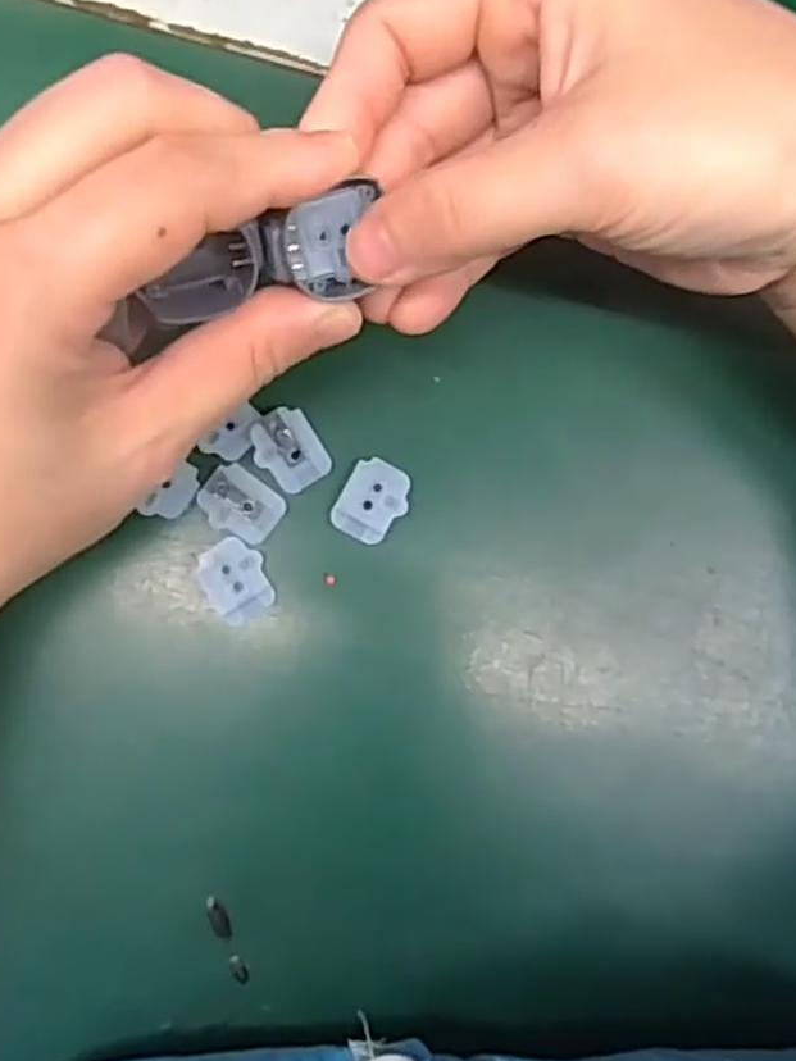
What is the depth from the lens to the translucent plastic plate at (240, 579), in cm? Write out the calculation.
Opposite edges: (222, 539), (253, 617)
Actual size parallel to the image plane ≈ 2.2 cm
Apparent size = √((253 − 222)² + (617 − 539)²) = 84 px
Focal length ≈ 940 px
Distance from the camera = focal length × actual size / apparent size = 940 × 2.2 / 84 = 24.6 cm
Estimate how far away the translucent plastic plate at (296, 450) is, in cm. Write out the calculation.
Opposite edges: (262, 414), (310, 485)
Actual size parallel to the image plane ≈ 2.3 cm
Apparent size = √((310 − 262)² + (485 − 414)²) = 86 px
Distance from the camera = focal length × actual size / apparent size = 940 × 2.3 / 86 = 25.1 cm
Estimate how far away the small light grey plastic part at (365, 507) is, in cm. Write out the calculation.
Opposite edges: (392, 465), (352, 538)
Actual size parallel to the image plane ≈ 2.2 cm
Apparent size = √((392 − 352)² + (538 − 465)²) = 83 px
Distance from the camera = focal length × actual size / apparent size = 940 × 2.2 / 83 = 24.9 cm
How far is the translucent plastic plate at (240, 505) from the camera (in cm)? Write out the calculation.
Opposite edges: (204, 482), (271, 532)
Actual size parallel to the image plane ≈ 2.2 cm
Apparent size = √((271 − 204)² + (532 − 482)²) = 84 px
Distance from the camera = focal length × actual size / apparent size = 940 × 2.2 / 84 = 24.6 cm
